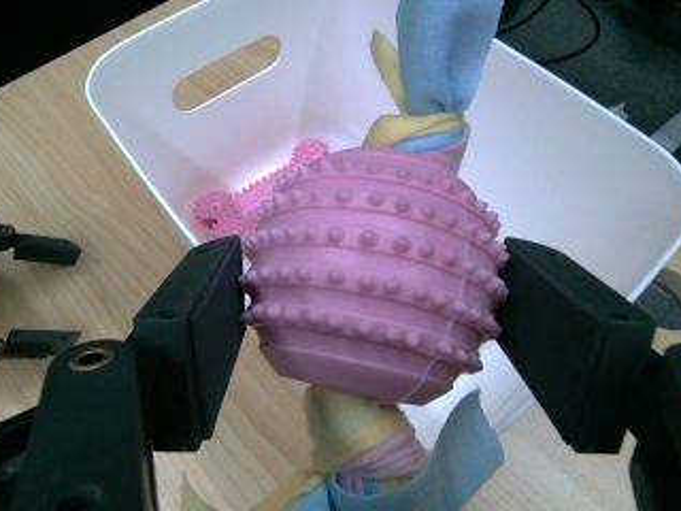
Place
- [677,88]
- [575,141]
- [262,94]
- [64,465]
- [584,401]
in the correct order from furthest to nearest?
[677,88] > [262,94] > [575,141] > [584,401] > [64,465]

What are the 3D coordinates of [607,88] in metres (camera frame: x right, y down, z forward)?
(0.777, -0.486, 1.348)

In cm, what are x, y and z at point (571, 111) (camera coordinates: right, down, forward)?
(11.2, -7.0, 22.6)

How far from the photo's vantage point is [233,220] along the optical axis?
329 millimetres

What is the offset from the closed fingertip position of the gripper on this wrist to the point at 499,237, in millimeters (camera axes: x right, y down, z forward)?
(99, -19, 199)

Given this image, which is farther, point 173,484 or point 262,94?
point 262,94

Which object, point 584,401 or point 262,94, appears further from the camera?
point 262,94

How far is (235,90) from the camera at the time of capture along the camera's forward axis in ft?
1.026

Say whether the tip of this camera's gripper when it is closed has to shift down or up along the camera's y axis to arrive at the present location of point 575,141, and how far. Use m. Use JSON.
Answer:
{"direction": "up", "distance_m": 0.063}

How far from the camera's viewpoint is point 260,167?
1.212 feet

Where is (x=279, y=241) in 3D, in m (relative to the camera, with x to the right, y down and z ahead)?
(-0.011, -0.003, 0.086)

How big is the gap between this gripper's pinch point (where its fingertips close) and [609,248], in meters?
0.181

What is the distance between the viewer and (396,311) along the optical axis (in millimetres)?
79

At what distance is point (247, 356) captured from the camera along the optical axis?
1.016 feet

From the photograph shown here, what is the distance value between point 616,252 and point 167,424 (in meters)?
0.231

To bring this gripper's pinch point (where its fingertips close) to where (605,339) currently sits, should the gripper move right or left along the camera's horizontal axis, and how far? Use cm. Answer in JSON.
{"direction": "right", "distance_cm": 3.3}

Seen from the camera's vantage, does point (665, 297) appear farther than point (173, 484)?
Yes

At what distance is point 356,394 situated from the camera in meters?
0.083

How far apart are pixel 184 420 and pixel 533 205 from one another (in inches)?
9.91

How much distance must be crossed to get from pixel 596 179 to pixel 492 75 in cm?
7.7

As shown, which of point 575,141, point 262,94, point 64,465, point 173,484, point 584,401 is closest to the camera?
point 64,465

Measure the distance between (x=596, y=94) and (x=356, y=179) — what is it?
4.993 feet

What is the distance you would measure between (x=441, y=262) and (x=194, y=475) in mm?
256

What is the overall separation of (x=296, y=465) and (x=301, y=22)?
0.933 feet

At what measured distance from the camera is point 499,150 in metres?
0.274

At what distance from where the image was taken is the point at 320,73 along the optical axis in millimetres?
345

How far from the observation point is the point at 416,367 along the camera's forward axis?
8.0cm
